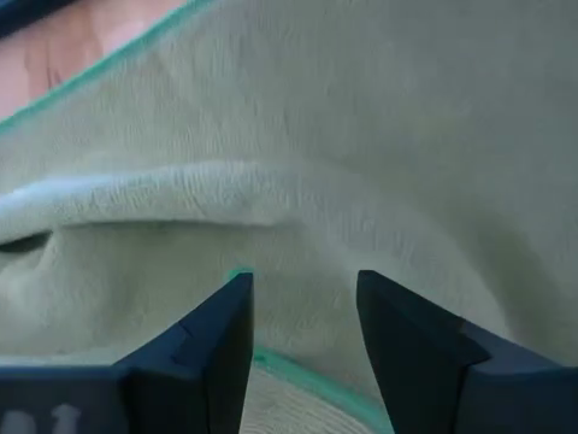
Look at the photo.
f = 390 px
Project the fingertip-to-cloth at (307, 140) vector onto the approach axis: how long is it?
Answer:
80 mm
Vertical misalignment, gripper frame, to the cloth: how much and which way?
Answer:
up 30 mm
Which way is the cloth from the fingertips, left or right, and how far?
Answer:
right 8 mm
